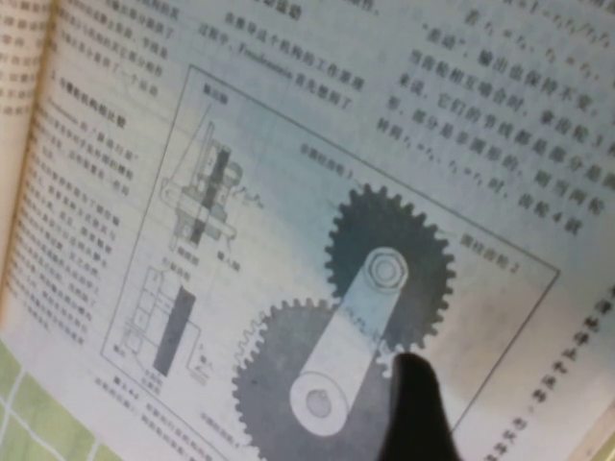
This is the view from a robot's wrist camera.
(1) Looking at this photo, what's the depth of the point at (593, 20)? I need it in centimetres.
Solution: Its depth is about 11.1cm.
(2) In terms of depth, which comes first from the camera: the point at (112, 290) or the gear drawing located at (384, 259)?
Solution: It looks like the gear drawing located at (384, 259) is nearer.
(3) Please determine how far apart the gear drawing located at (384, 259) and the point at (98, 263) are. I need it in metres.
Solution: About 0.104m apart.
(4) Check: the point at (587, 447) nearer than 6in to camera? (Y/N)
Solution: Y
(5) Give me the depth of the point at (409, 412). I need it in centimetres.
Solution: 9.2cm from the camera.
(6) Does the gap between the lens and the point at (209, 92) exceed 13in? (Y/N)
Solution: N
